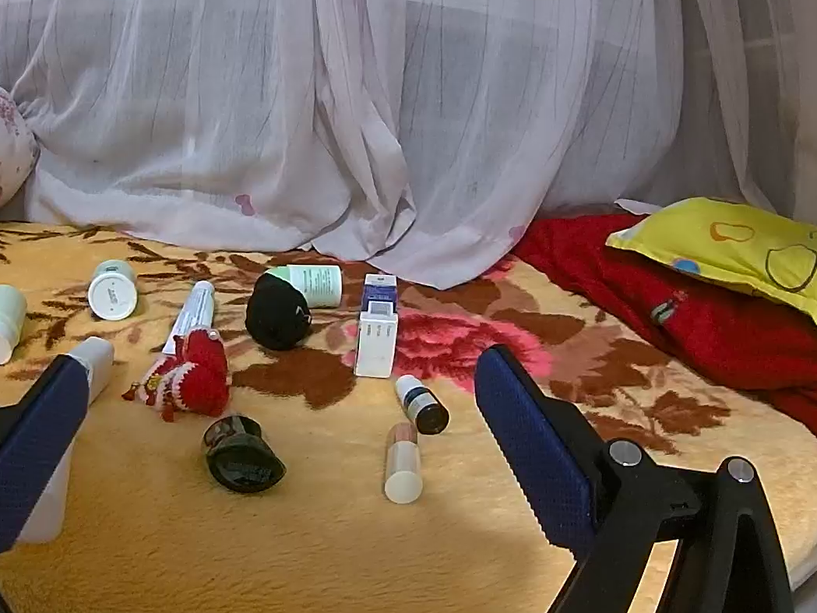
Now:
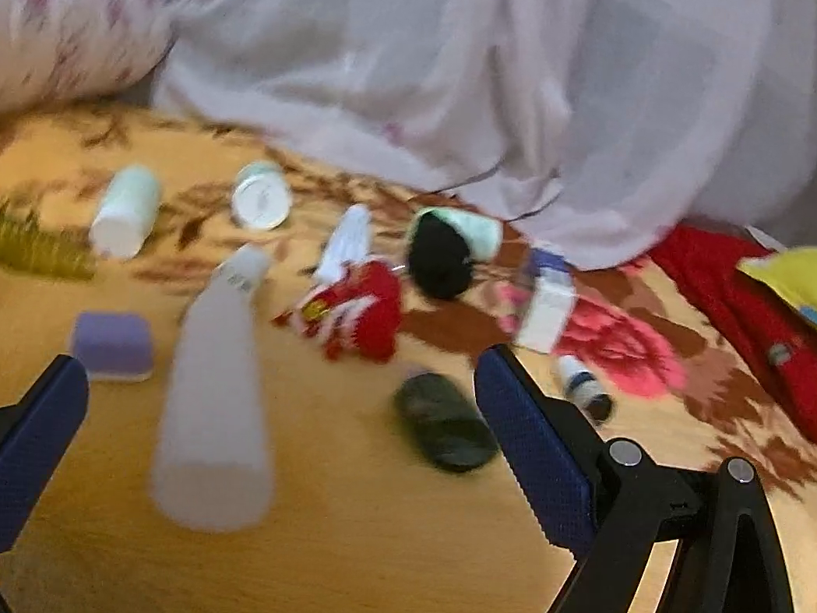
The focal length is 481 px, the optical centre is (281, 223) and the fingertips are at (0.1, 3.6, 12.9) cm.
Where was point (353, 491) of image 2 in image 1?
[162, 519]
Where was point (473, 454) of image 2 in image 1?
[258, 475]
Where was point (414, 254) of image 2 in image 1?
[248, 315]
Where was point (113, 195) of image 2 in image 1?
out of view
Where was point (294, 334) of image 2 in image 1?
[140, 404]
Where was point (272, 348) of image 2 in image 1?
[115, 419]
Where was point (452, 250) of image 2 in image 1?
[285, 304]
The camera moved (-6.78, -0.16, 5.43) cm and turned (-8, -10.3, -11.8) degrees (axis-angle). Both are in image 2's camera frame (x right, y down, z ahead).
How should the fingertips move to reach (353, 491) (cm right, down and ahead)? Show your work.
Match in image 1: (162, 519)
Lens distortion: too large to triangulate
Depth by eye ≈ 14.0 cm
Right of the camera ≈ 2.4 cm
Down from the camera ≈ 8.9 cm
From the fingertips = (right, down, depth) - fingertips = (2.4, 8.9, 14.0) - (0.1, 3.6, 12.9) = (2.3, 5.3, 1.1) cm
Between the fingers? no
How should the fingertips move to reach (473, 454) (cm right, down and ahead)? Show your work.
Match in image 1: (258, 475)
Lens distortion: too large to triangulate
Depth by eye ≈ 15.5 cm
Right of the camera ≈ 7.2 cm
Down from the camera ≈ 8.7 cm
From the fingertips = (right, down, depth) - fingertips = (7.2, 8.7, 15.5) - (0.1, 3.6, 12.9) = (7.1, 5.1, 2.6) cm
Between the fingers? no
